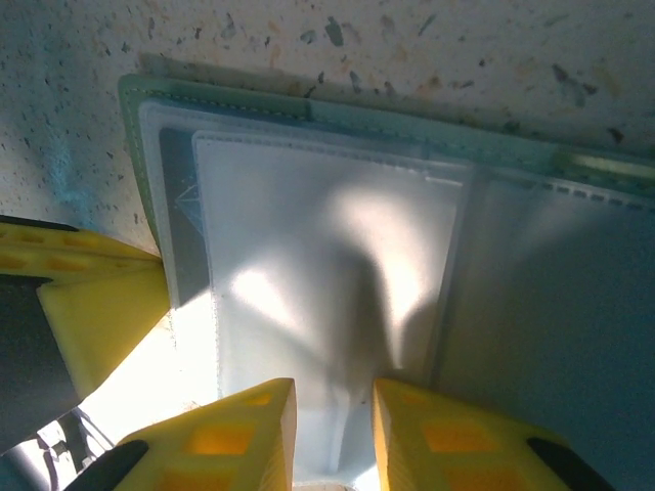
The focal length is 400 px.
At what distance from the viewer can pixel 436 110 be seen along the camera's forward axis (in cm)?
6.7

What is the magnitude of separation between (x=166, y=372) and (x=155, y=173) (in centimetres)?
10.2

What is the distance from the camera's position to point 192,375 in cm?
14.3

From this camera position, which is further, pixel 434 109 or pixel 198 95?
pixel 198 95

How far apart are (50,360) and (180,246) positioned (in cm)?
4.3

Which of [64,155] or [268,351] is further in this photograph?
[64,155]

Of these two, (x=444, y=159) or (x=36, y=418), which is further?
(x=36, y=418)

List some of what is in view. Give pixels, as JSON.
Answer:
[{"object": "top clear sleeve", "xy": [328, 257]}]

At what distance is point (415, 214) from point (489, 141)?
17 mm

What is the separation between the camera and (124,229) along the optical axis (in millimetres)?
144

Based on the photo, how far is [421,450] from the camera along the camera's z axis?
60 millimetres

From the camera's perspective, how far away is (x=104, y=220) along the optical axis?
0.494 feet

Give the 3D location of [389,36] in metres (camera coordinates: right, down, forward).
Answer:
(0.010, -0.036, 0.067)

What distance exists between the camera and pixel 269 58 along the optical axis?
8.2 cm

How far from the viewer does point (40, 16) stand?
12.4cm

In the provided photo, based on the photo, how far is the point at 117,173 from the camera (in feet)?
0.44

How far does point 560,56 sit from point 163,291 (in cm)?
11.7

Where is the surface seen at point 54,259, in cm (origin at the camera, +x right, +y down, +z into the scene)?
(-7.6, 0.3, 10.9)
